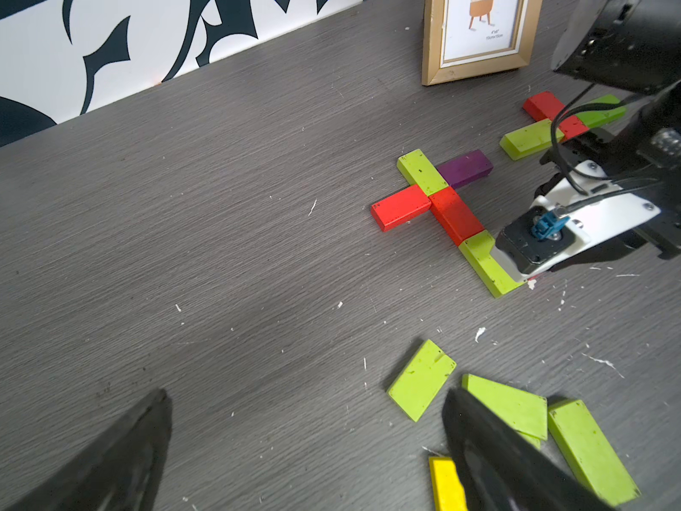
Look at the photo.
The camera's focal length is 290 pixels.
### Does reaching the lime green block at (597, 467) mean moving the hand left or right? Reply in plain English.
Measured against the claw, the lime green block at (597, 467) lies right.

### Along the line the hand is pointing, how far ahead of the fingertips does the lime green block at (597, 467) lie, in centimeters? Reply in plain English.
The axial distance from the jaws to the lime green block at (597, 467) is 5.6 cm.

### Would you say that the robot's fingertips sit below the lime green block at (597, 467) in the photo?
No.

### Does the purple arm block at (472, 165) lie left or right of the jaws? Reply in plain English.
In the photo, the purple arm block at (472, 165) is found to the right of the gripper.

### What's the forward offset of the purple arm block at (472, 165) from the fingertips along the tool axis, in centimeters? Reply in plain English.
Along the gripper's pointing direction, the purple arm block at (472, 165) lies ahead of the fingertips by 27.2 cm.

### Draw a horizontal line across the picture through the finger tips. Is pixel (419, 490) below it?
Yes.

